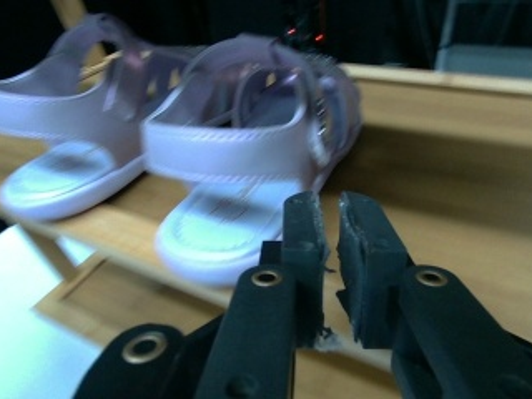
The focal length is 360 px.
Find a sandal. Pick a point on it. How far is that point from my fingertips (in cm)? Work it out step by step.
Where the fingertips would meet: pixel (323, 227), depth: about 11.2 cm
Sandal: pixel (30, 105), depth: about 14.3 cm
Ahead = object depth - fingertip depth = 14.3 - 11.2 = 3.1 cm
Right of the fingertips: about -11.5 cm
Down from the fingertips: about -4.6 cm
Total distance = sqrt(ahead^2 + right^2 + down^2) = sqrt(3.1^2 + (-11.5)^2 + (-4.6)^2) = 12.8 cm
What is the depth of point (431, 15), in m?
1.656
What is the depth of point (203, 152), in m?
0.112
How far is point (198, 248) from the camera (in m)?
0.129
